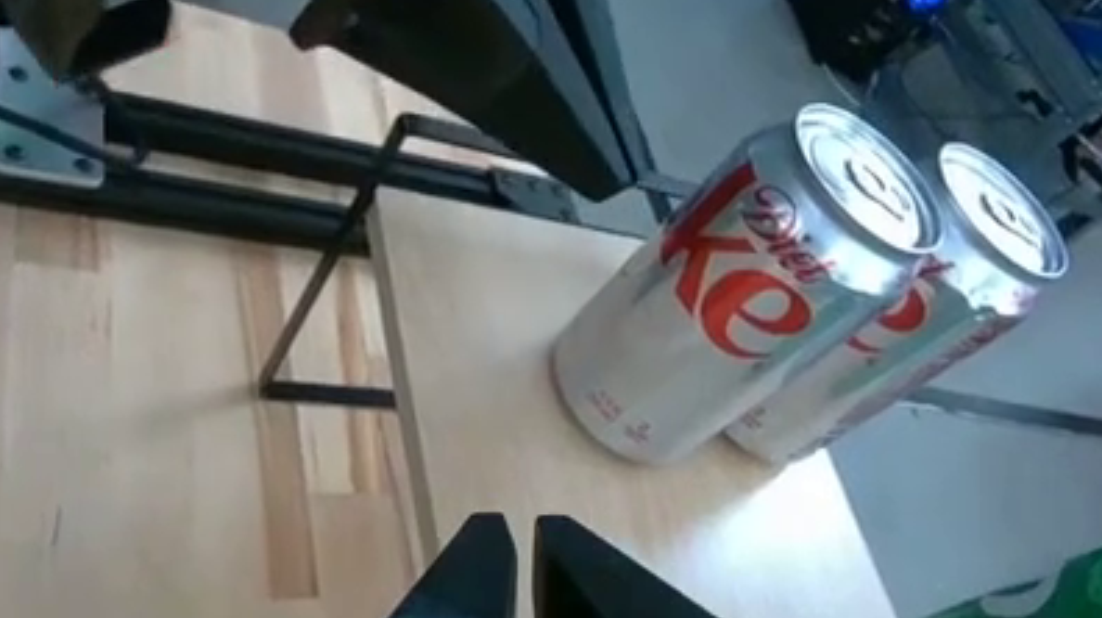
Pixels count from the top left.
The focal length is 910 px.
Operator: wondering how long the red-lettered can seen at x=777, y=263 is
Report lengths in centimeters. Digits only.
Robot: 12.5
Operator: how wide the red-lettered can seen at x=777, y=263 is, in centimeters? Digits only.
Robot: 5.8
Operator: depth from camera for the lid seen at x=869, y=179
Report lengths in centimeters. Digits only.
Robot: 25.3
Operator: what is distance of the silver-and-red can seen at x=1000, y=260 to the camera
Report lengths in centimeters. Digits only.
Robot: 26.9
